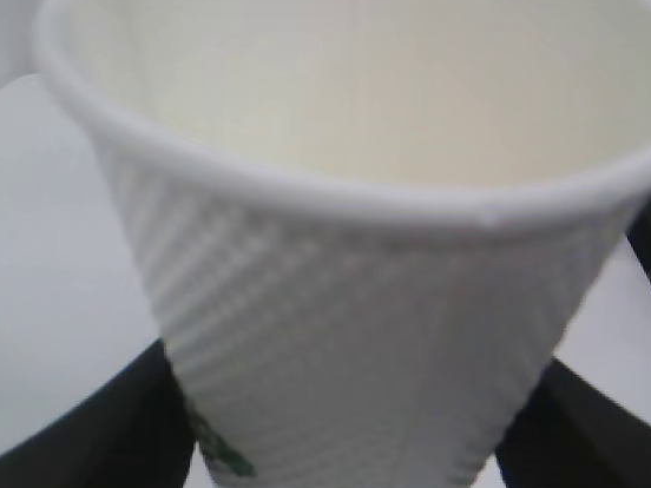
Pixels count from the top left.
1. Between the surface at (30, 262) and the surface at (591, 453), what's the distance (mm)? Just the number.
396
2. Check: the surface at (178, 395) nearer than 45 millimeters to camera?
no
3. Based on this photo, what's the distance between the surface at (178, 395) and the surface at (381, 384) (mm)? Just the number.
52
